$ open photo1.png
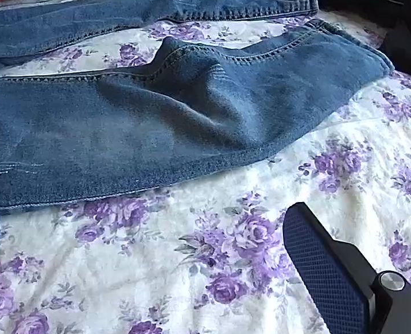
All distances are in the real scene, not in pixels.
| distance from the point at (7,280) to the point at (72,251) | 4.2 cm |
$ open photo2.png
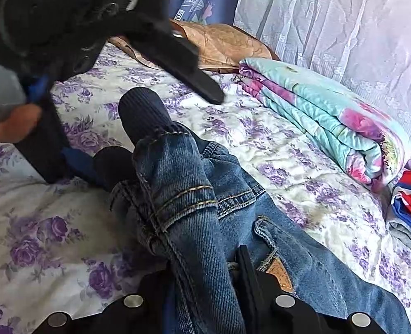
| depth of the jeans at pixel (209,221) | 11.3 cm |
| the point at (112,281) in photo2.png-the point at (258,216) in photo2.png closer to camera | the point at (112,281) in photo2.png |
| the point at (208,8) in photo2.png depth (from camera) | 113.5 cm |
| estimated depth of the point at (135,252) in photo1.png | 19.4 cm |
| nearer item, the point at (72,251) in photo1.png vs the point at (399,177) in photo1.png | the point at (72,251) in photo1.png |
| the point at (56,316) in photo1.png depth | 16.1 cm |
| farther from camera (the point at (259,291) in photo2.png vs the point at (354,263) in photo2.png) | the point at (354,263) in photo2.png |
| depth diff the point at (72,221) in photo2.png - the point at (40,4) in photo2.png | 6.4 cm |
